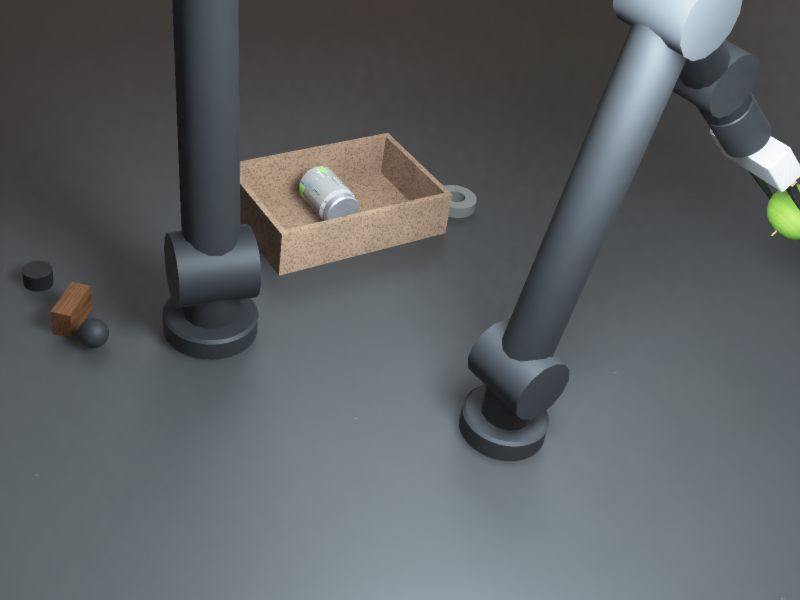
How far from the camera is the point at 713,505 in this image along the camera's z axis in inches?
52.23

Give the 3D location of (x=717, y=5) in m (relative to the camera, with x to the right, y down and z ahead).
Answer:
(0.310, -0.288, 1.033)

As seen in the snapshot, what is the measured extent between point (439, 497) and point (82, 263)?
640mm

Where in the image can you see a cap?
(37, 276)

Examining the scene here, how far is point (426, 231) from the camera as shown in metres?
1.688

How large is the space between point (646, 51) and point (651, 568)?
23.28 inches

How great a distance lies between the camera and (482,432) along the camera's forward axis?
4.344 feet

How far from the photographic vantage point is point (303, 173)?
173.5 centimetres

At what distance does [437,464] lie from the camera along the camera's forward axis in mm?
1319

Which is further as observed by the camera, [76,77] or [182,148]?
[76,77]

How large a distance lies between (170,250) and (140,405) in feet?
0.659

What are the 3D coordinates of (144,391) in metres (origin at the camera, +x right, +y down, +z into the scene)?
(-0.326, 0.117, 1.350)

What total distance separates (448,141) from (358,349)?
2.029ft

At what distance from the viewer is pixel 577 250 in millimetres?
1185

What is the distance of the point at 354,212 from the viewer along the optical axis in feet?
5.484

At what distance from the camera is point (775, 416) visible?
1473 millimetres

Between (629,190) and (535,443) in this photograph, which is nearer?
(535,443)
